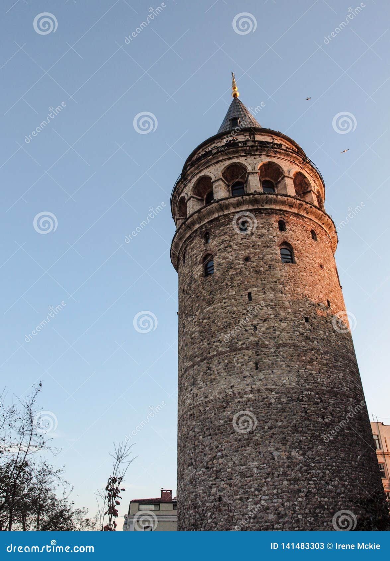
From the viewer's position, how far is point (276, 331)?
1661cm

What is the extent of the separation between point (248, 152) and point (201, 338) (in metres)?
9.71

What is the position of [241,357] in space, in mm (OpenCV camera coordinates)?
(1705, 2820, 16391)

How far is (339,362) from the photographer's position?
670 inches

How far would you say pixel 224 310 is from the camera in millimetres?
17781

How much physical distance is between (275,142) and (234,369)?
12.7 metres

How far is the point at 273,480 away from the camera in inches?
550

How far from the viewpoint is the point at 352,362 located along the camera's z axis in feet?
58.6

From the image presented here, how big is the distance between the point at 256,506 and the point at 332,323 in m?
7.65

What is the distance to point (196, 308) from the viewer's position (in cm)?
1903

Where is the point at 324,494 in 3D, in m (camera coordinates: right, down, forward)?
(4.00, 6.63, 13.85)

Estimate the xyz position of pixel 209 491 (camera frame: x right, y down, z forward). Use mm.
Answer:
(474, 7022, 14844)

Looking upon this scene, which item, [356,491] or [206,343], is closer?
[356,491]

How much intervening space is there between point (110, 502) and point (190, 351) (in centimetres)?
639

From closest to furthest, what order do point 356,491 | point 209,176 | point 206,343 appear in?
1. point 356,491
2. point 206,343
3. point 209,176

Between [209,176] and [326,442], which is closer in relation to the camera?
[326,442]

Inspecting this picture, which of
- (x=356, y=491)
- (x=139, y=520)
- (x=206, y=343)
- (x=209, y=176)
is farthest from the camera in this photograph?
(x=139, y=520)

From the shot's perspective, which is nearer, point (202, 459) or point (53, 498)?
point (202, 459)

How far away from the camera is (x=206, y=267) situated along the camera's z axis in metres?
20.0

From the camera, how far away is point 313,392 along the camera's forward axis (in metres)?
15.6

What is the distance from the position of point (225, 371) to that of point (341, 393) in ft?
14.0

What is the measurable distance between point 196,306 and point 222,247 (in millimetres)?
2785

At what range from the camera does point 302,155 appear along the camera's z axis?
913 inches
